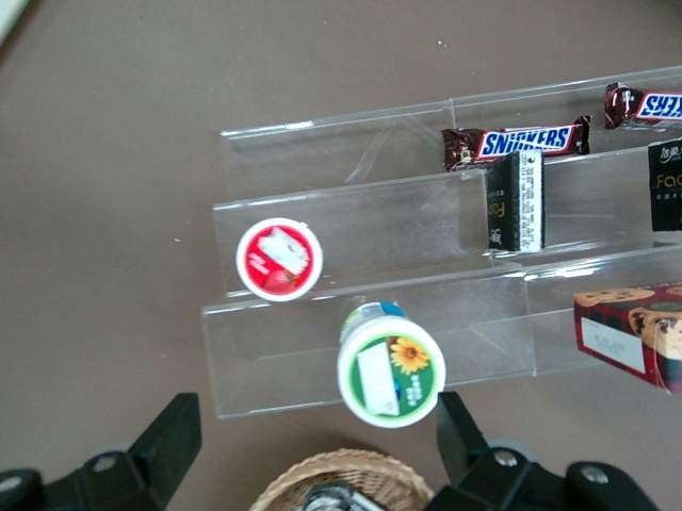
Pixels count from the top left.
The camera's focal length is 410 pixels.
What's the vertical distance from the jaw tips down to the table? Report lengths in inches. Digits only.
11.1
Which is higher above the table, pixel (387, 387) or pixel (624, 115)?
pixel (387, 387)
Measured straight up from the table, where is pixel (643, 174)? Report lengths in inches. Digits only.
3.1
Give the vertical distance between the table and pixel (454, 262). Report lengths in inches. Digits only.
3.1
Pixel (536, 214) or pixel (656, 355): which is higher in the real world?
pixel (656, 355)
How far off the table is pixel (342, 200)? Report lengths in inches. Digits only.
3.3
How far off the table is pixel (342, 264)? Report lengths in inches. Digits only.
3.2
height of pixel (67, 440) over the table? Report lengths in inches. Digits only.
0.0
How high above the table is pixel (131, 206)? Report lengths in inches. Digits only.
0.0
